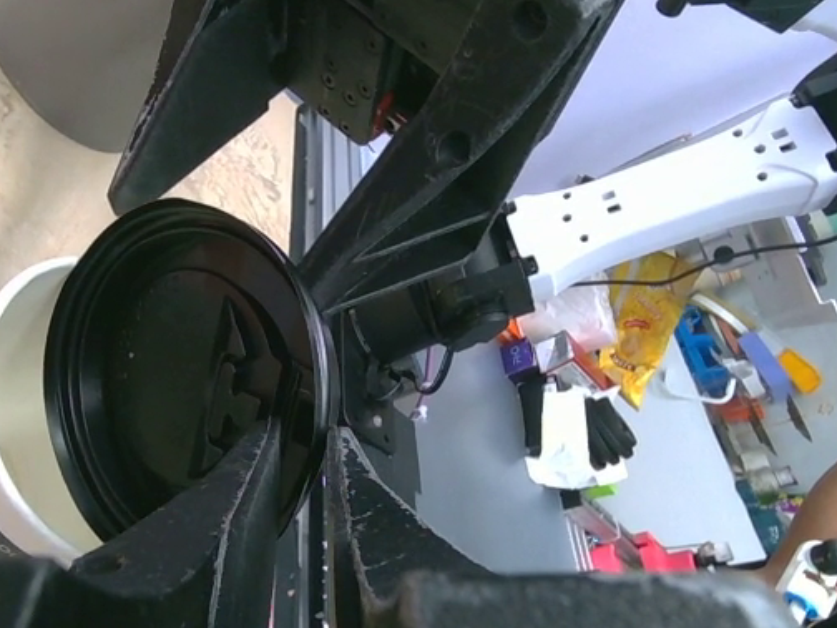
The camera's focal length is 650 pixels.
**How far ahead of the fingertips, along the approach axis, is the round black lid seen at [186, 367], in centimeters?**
2.5 cm

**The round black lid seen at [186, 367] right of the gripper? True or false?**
false

